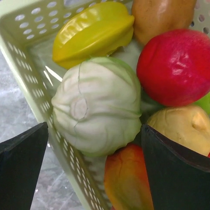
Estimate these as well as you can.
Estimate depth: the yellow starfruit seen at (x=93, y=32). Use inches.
7.4
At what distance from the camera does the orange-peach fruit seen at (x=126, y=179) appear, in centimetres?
16.2
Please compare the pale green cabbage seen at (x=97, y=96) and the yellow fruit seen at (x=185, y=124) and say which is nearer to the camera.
pale green cabbage
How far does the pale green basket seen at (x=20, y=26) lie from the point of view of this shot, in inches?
6.8
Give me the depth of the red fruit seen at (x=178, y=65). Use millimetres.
158
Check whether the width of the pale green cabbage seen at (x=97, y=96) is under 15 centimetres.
Yes
